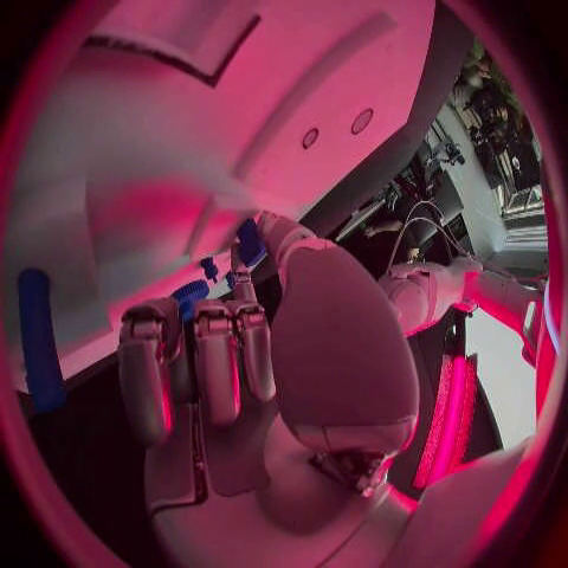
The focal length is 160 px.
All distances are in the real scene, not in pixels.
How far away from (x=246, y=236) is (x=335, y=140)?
0.091 metres

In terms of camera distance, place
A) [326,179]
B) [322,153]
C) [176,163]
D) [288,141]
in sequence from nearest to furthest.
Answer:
[176,163]
[288,141]
[322,153]
[326,179]

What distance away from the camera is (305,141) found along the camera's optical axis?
8.2 centimetres

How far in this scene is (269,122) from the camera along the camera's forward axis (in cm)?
6.3

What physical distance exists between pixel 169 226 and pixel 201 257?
4.4cm

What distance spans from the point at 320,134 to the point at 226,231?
0.087 m

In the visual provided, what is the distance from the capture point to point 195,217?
90mm

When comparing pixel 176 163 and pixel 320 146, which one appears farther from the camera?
pixel 320 146

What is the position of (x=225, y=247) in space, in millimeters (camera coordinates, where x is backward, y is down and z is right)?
(-138, -26, -49)

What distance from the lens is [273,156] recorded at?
8.0 centimetres

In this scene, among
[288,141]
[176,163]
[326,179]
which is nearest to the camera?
[176,163]

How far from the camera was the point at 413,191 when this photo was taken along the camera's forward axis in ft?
1.412

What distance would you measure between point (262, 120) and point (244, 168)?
0.95 inches

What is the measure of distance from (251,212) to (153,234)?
0.236 feet

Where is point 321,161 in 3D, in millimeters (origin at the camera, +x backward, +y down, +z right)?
(-115, -81, 34)

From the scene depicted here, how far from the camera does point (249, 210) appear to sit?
115 millimetres

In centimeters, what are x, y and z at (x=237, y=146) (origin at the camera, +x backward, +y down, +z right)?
(-6.6, -5.5, -2.1)

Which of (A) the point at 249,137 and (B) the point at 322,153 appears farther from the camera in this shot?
(B) the point at 322,153

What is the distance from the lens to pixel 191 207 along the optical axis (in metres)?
0.080

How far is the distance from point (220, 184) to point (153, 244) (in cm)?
5.1

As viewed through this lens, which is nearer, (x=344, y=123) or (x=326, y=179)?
(x=344, y=123)

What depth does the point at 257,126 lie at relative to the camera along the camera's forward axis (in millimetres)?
62

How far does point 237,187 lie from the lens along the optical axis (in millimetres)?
90
